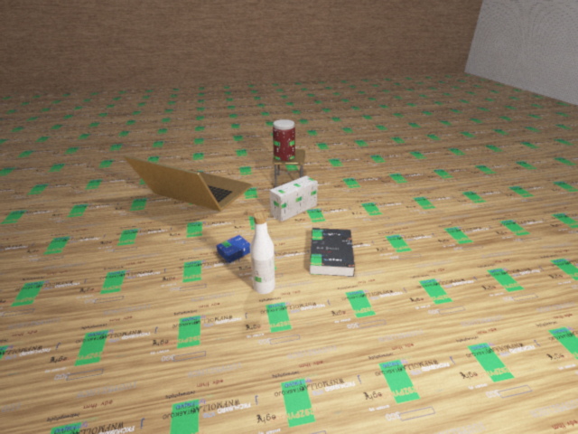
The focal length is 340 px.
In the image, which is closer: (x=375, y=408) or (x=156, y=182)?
(x=375, y=408)

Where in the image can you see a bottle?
(262, 256)

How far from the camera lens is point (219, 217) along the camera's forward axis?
1.225 metres

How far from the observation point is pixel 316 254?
0.993 m

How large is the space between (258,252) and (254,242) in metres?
0.027

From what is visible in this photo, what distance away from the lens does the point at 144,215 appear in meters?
1.237

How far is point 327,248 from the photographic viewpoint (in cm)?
101.8

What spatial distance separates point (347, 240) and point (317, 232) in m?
0.099

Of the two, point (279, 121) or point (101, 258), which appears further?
point (279, 121)

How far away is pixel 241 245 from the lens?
1.040 m

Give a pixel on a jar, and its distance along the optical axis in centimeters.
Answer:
[284,140], 129.3 centimeters

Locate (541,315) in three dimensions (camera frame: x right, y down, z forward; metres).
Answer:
(0.630, 0.245, 0.846)

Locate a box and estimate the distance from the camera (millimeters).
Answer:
[293, 198], 1190 millimeters

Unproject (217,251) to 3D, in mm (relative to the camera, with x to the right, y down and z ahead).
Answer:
(-224, 108, 1056)

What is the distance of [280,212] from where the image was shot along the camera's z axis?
1.181 metres

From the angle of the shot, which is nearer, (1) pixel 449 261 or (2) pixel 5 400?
(2) pixel 5 400

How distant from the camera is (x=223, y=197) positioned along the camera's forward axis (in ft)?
4.336

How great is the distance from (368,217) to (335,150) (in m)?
0.632

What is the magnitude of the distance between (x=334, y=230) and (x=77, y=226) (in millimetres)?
888

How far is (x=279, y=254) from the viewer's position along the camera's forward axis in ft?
3.439
